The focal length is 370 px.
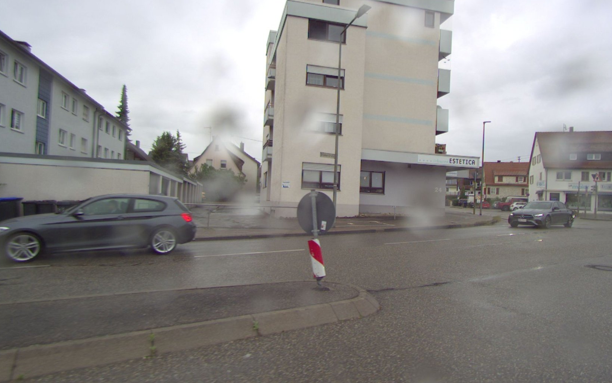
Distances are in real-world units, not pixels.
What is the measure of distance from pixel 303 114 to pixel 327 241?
18.2 m

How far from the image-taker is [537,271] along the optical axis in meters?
7.32

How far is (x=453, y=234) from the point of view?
13.4 meters

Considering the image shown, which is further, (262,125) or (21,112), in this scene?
(262,125)

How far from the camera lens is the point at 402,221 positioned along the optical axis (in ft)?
60.6

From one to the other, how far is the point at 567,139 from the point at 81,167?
67668 mm

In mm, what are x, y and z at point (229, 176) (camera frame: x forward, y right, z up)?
(59038, -12305, 2348)

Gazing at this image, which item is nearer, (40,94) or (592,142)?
(40,94)

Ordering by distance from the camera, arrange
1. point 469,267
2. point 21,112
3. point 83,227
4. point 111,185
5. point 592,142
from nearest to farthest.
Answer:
point 469,267 → point 83,227 → point 111,185 → point 21,112 → point 592,142

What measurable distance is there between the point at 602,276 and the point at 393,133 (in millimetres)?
19387

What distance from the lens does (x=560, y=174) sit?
55501mm

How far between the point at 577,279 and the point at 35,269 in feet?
53.1

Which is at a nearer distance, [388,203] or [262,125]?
[388,203]

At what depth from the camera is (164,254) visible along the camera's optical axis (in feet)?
28.6

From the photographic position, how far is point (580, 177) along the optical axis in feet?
179

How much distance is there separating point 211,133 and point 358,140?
45572 millimetres

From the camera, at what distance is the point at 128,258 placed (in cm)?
838

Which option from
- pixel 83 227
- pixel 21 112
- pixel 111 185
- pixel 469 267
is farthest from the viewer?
pixel 21 112

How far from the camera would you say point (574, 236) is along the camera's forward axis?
13.4 meters

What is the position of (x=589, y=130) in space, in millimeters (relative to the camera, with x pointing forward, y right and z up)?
(58170, 45709, 9366)

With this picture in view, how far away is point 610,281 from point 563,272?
721mm

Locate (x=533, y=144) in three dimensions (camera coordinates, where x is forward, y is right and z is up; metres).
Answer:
(61.58, 38.71, 7.64)

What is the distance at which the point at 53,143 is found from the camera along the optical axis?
25877 millimetres
